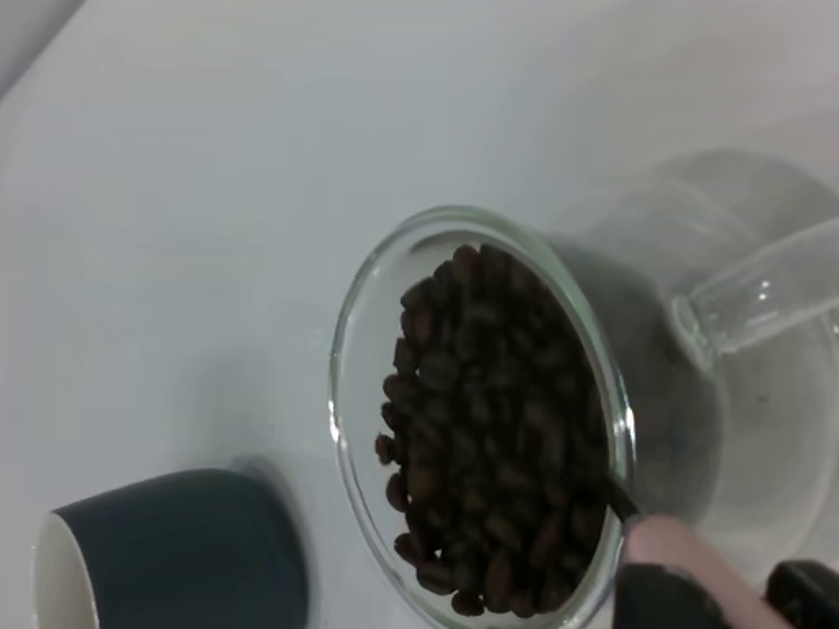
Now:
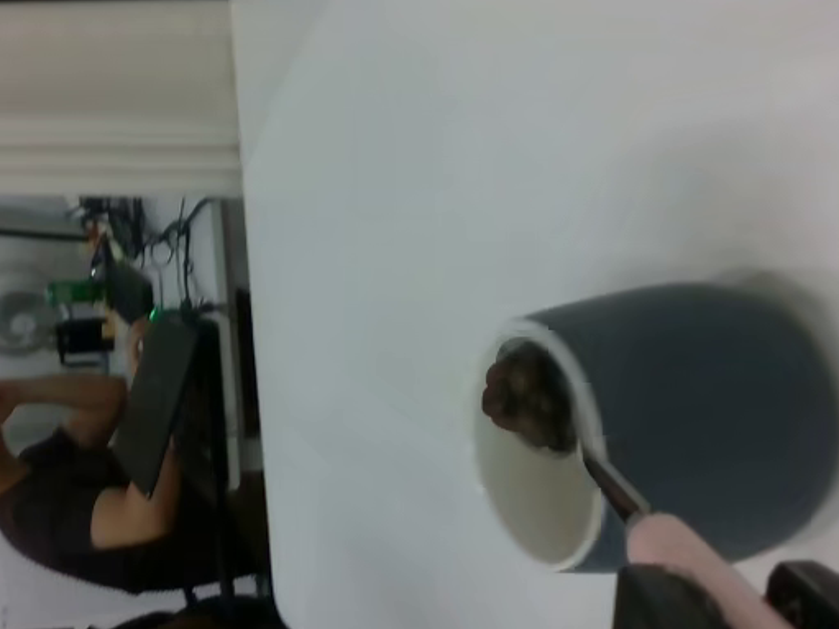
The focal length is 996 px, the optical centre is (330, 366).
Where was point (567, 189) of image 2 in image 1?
[143, 400]
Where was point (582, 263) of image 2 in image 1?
[158, 459]
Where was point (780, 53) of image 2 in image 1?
[241, 297]
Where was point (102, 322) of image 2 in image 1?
out of view
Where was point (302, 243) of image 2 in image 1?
out of view
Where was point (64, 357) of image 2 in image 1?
out of view
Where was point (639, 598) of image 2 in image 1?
on the gripper
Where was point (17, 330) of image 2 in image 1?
out of view
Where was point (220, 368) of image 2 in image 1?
out of view
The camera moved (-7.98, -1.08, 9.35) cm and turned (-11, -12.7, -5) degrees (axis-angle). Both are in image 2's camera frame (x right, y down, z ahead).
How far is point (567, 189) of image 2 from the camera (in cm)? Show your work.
Match in image 1: (143, 400)
Lens distortion: small
With the camera's turn undone = (143, 400) rotated by (11, 12.7, 5) degrees = (372, 201)
Shift in x = 372 - 567 = -195 px
Pixels from centre = 372 - 330 = 42 px
Depth = (focal length * move right - pixels from centre * move ahead) / shift = (996 * (-7.98) - 42 * 9.35) / (-195) = (-7948.08 - 392.7) / (-195) = -8340.78 / (-195) = 42.8 cm
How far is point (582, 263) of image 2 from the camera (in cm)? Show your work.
Match in image 1: (158, 459)
Lens distortion: small
With the camera's turn undone = (158, 459) rotated by (11, 12.7, 5) degrees = (382, 261)
Shift in x = 382 - 582 = -200 px
Pixels from centre = 382 - 330 = 52 px
Depth = (focal length * move right - pixels from centre * move ahead) / shift = (996 * (-7.98) - 52 * 9.35) / (-200) = (-7948.08 - 486.2) / (-200) = -8434.28 / (-200) = 42.2 cm
